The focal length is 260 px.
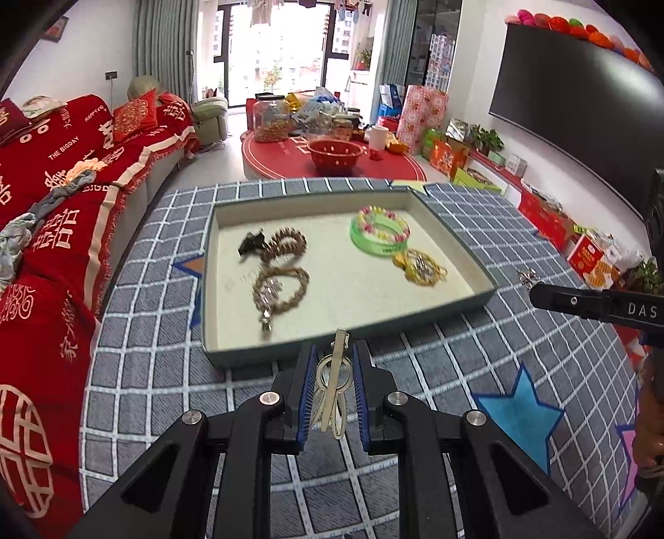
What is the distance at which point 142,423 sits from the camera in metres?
0.14

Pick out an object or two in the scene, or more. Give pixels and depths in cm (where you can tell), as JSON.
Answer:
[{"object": "red round table", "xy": [277, 156], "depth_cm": 82.8}, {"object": "grey-green tray", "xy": [482, 301], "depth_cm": 24.5}, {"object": "earring", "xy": [526, 277]}, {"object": "charm", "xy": [419, 270], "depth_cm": 28.1}, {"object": "red sofa", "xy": [81, 214]}, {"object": "black clip", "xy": [251, 243], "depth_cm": 27.0}]

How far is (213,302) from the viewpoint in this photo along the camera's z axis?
0.731 ft

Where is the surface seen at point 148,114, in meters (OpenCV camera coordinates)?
(-1.357, -1.233, 1.172)

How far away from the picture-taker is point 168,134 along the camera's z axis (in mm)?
1227

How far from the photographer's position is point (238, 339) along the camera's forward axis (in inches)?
8.17

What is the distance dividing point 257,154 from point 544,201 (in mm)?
1786

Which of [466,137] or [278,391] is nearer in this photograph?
[278,391]

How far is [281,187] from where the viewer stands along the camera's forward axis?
1.336ft

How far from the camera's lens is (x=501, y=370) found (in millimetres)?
207

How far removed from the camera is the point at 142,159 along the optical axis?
0.92 metres

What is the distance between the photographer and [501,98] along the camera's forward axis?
1.43 metres

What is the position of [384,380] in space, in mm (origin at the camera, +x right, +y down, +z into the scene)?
(18, 37, 91)

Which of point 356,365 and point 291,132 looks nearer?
point 356,365

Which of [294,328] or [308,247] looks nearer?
[294,328]

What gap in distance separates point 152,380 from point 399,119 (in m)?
3.11

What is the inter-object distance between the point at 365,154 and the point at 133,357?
3.247ft

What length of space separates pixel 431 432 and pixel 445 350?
178 mm
